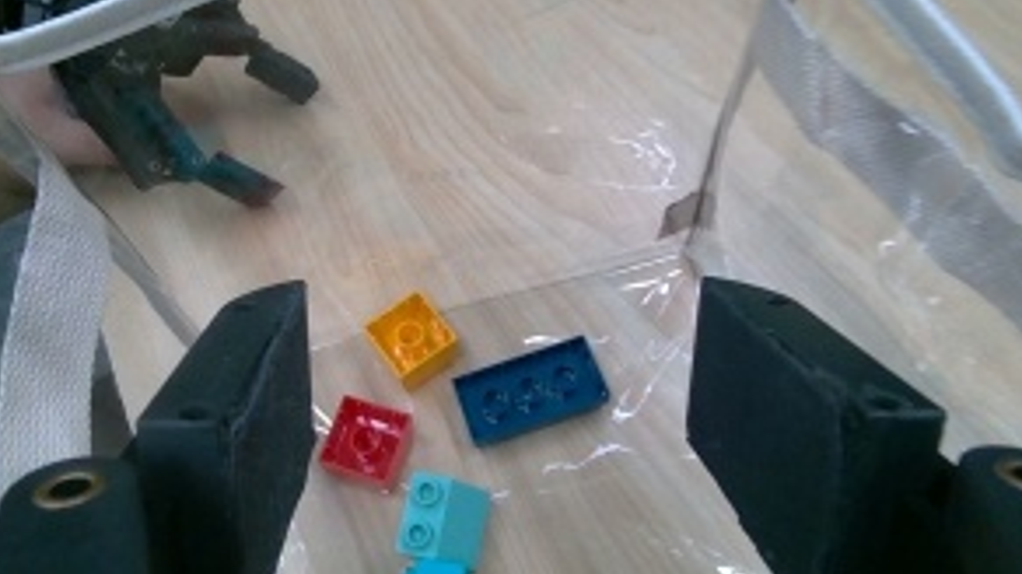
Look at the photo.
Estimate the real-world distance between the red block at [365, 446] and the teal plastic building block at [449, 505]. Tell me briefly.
Estimated: 0.050 metres.
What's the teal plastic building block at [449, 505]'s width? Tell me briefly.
0.033 metres
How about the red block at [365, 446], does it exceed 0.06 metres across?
Nope.
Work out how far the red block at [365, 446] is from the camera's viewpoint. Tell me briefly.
About 0.326 metres from the camera.
